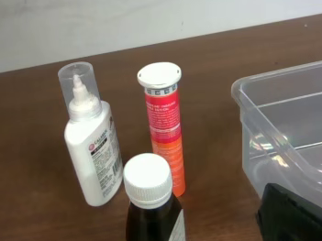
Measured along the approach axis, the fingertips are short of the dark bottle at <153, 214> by 6.0 cm.
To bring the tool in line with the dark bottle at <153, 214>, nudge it right.
